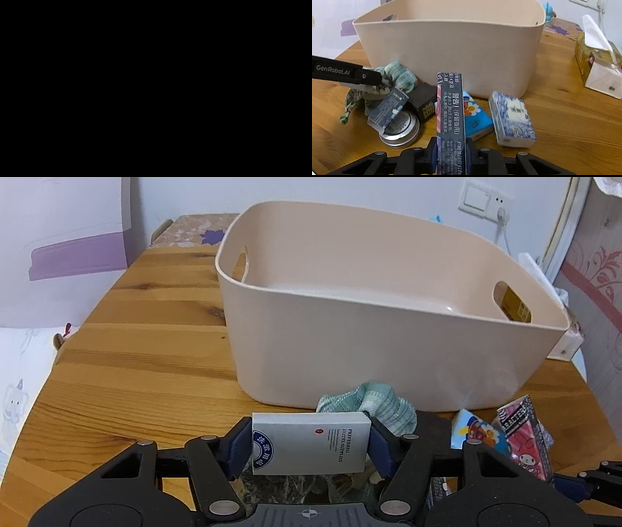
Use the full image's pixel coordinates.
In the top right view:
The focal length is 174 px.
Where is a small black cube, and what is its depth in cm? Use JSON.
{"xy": [424, 100], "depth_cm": 21.3}
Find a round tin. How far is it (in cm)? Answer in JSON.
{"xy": [400, 131], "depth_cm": 19.5}
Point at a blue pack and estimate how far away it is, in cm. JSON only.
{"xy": [476, 119], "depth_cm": 19.8}
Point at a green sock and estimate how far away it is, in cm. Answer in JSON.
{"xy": [400, 75], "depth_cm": 22.4}
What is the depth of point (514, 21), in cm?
31.1
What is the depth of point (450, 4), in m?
0.341
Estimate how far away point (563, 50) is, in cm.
34.5
